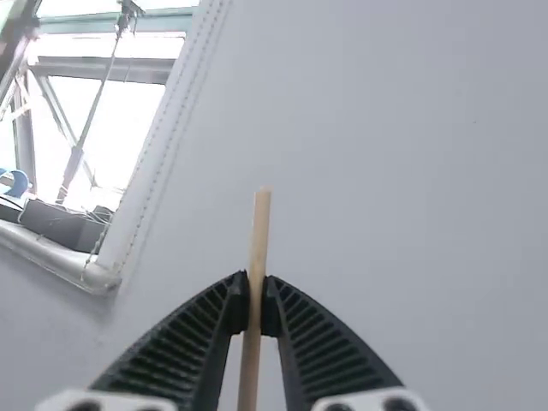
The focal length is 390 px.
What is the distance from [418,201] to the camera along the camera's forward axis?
1.224 ft

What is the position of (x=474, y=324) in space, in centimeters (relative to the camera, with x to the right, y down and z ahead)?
(16.5, 10.2, 33.2)

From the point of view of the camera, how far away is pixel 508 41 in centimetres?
37.0

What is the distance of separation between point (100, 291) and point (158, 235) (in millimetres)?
106

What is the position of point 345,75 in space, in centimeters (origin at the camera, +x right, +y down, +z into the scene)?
(7.2, -14.9, 44.1)

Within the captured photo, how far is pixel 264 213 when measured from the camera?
0.13 metres

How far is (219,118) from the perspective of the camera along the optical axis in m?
0.51

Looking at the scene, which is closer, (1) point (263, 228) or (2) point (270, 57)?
(1) point (263, 228)

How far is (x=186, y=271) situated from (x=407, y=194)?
27.8 cm

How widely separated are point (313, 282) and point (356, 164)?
13.2cm

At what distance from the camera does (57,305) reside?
564 millimetres

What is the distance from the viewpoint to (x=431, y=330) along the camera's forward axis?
347 millimetres

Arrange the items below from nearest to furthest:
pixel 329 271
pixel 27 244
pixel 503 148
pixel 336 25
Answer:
pixel 503 148 → pixel 329 271 → pixel 336 25 → pixel 27 244

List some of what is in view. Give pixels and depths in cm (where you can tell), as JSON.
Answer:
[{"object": "window", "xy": [99, 112]}, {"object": "pale wall", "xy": [403, 129], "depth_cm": 39.6}]

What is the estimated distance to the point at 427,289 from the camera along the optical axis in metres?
0.35

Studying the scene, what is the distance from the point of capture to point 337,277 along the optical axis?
39.4 cm

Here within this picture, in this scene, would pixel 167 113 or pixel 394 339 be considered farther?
pixel 167 113

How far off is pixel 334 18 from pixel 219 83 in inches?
6.70
